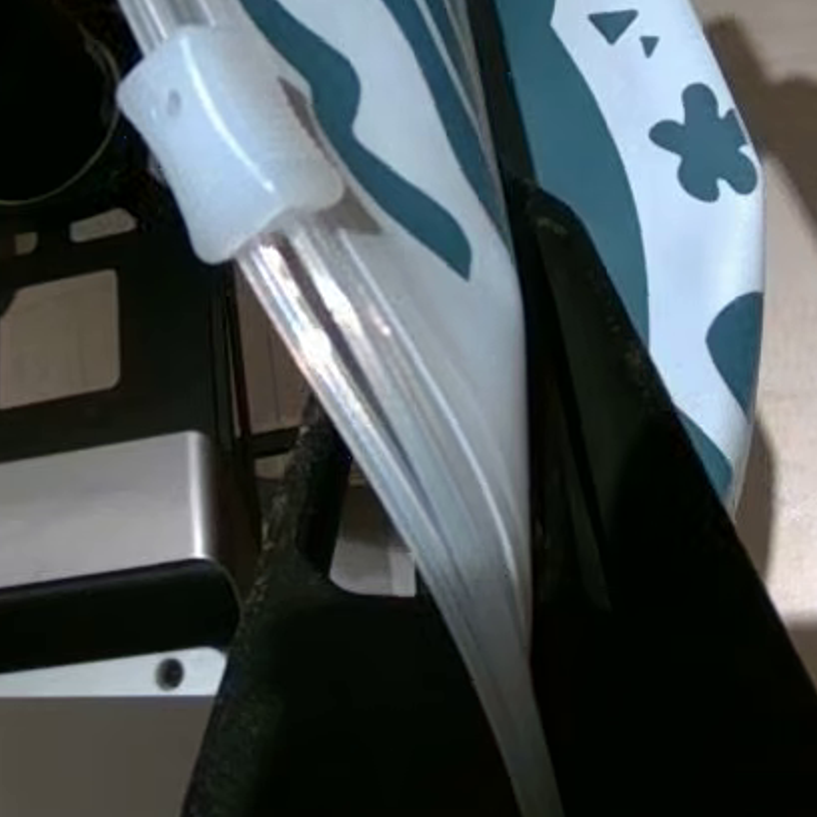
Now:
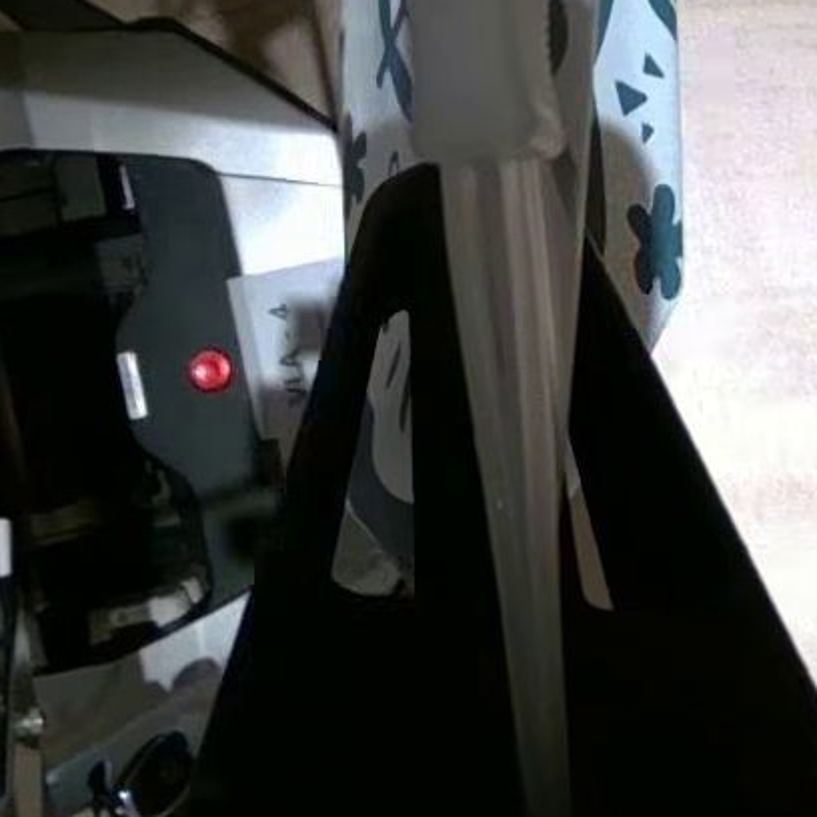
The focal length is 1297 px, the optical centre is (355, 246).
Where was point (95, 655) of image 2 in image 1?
out of view
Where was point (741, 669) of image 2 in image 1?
on the gripper
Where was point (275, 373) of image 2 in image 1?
out of view
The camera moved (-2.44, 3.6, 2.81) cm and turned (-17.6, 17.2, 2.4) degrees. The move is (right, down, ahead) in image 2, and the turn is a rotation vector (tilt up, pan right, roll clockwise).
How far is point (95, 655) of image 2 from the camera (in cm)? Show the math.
Same point in image 1: out of view, so can't triangulate
Depth: about 83.9 cm
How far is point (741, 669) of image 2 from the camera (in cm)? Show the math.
Same point in image 1: it moves with the camera, so can't triangulate
Depth: about 7.3 cm
